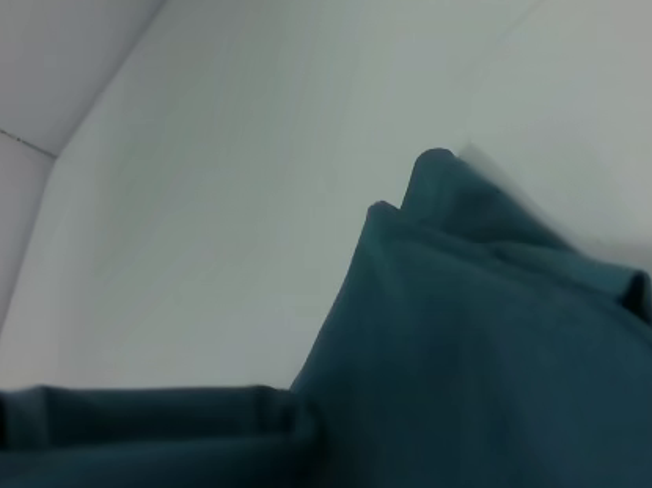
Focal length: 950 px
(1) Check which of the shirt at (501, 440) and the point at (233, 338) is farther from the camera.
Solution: point at (233, 338)
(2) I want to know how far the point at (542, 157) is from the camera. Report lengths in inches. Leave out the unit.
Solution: 14.1
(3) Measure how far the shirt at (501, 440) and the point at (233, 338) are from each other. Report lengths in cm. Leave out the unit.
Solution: 25.1
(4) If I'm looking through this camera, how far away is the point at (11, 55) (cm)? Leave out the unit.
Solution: 115.2
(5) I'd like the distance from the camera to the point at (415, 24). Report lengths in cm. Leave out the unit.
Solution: 50.3
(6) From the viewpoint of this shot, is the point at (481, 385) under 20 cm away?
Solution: No
